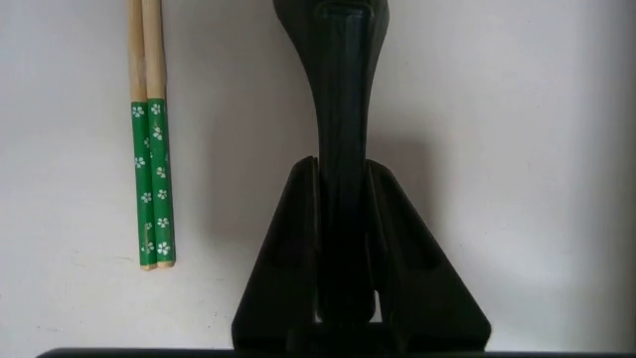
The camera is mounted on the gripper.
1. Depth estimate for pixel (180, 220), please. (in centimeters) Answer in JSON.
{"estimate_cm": 15.4}
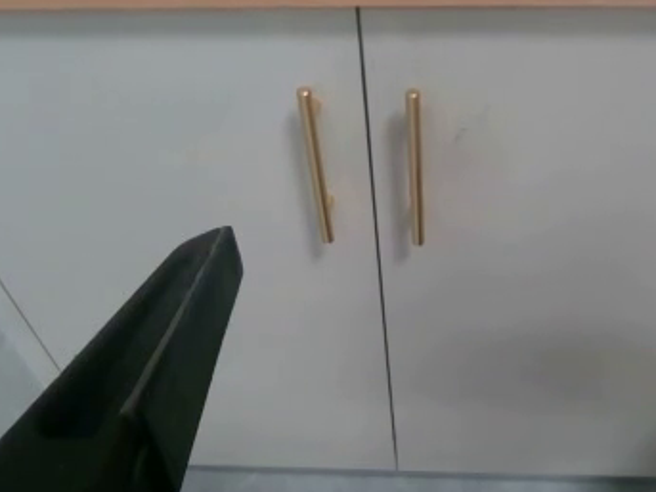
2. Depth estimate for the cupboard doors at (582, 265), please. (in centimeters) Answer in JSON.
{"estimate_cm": 57.4}
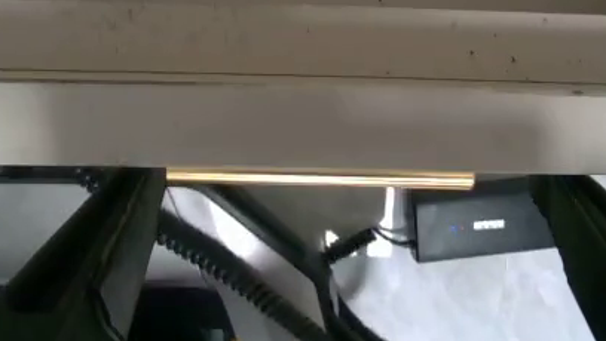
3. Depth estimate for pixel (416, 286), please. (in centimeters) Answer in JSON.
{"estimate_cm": 73.0}
